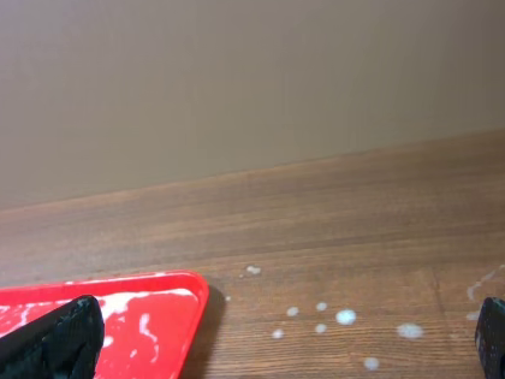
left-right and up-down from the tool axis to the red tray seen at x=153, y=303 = 5.6 in left; 8.5 in down.
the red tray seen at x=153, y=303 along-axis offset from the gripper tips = 9.2 in.
